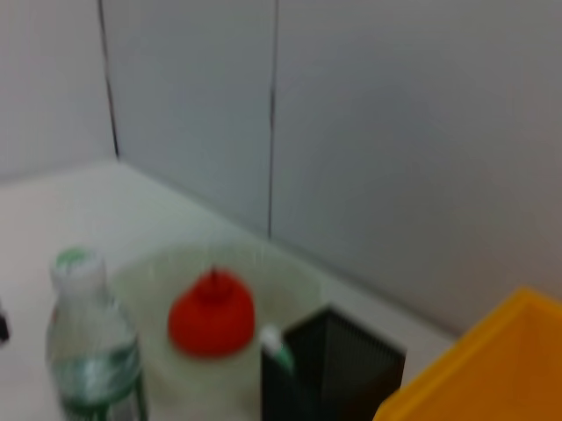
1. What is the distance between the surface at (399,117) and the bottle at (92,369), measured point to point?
34cm
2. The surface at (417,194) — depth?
52cm
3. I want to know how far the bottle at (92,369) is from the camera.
35cm
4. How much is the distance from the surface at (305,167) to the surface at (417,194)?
15cm
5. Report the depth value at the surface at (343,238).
61cm
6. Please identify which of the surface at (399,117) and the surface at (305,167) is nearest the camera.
the surface at (399,117)
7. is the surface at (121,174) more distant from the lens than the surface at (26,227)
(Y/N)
Y
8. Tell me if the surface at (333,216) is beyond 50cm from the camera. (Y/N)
Y
